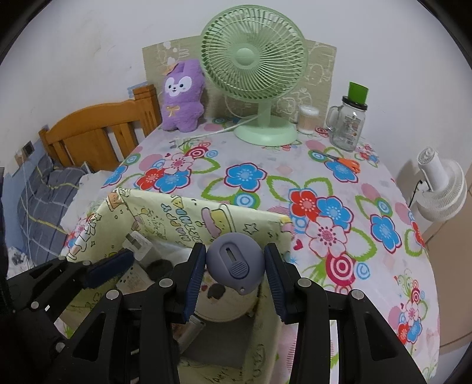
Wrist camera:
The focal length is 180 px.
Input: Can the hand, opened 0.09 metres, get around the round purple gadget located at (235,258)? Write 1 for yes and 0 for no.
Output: 1
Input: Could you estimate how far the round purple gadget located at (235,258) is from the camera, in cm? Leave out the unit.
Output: 11.4
